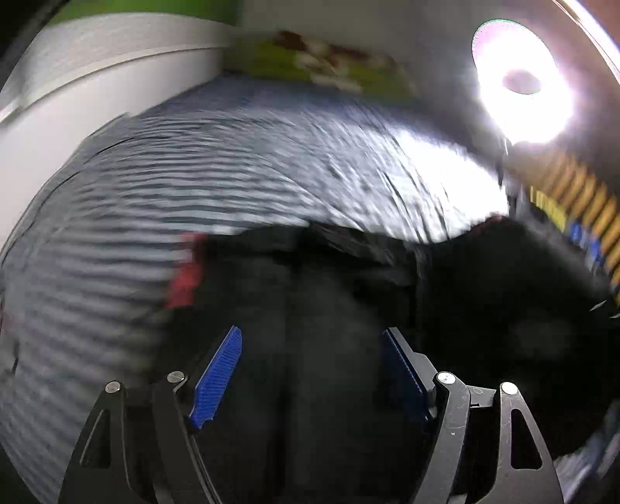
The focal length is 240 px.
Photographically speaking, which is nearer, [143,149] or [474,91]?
[143,149]

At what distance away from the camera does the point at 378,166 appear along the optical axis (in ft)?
1.266

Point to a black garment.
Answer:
[333, 310]

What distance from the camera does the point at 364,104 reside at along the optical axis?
726 millimetres

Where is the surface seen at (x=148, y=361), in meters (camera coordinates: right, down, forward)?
(-0.131, 0.079, 0.147)

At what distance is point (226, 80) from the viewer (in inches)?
32.46

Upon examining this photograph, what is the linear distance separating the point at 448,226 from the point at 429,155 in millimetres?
280

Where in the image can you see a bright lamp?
(523,101)

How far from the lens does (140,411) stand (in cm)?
5.0

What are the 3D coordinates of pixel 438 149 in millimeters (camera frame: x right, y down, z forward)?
(353, -315, 534)

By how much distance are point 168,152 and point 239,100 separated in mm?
379

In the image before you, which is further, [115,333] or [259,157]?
[259,157]

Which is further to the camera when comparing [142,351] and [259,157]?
[259,157]

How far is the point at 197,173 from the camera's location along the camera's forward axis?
0.301m

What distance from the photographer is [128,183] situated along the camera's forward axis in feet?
0.890

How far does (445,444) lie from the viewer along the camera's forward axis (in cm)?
3.9

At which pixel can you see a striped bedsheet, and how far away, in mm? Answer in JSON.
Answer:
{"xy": [194, 175], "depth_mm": 298}

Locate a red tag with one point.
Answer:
(185, 271)

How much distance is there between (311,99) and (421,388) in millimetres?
828

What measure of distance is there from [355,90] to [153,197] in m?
1.067

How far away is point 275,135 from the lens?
0.409 meters
